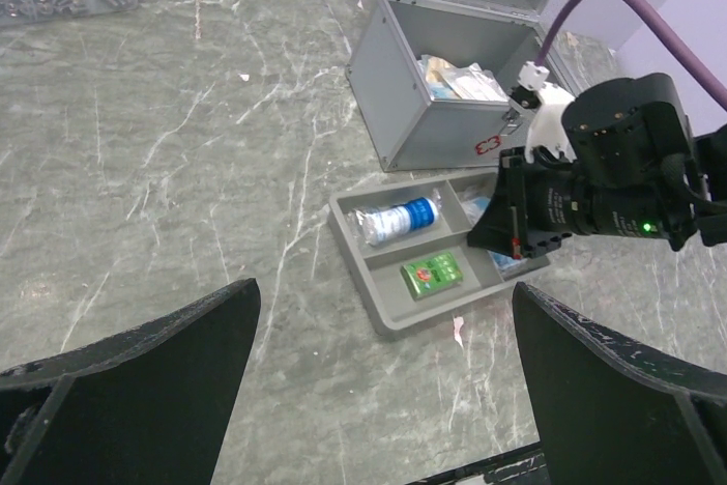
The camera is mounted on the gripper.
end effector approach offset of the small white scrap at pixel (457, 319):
14.8 cm
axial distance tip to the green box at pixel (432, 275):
17.7 cm
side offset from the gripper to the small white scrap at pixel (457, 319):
right by 6.1 cm
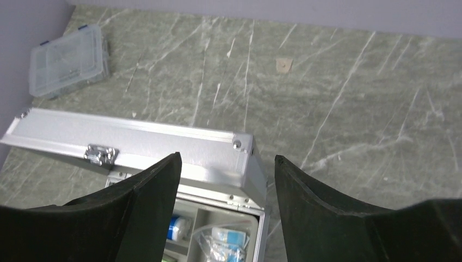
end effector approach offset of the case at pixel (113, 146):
3.6 cm
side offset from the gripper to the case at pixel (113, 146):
left by 9.9 cm
